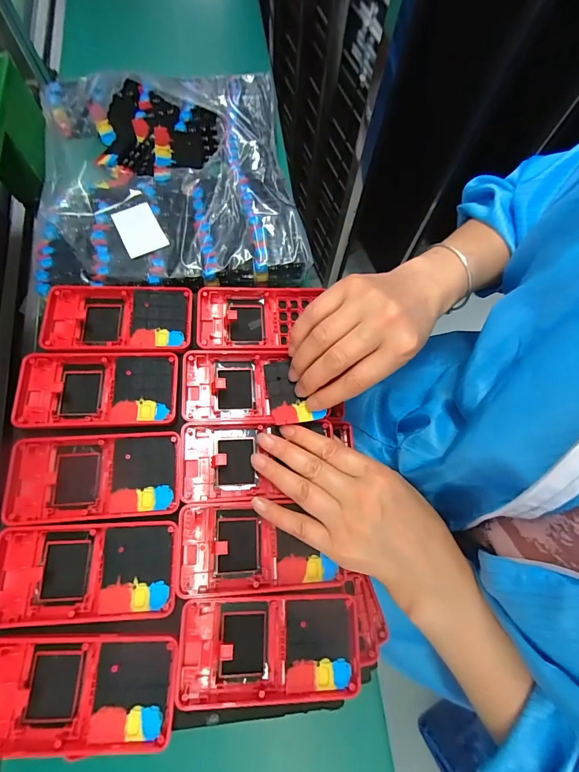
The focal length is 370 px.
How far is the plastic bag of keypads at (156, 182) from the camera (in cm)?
43.0
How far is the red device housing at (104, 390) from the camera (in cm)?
29.9
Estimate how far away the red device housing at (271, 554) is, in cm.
27.2
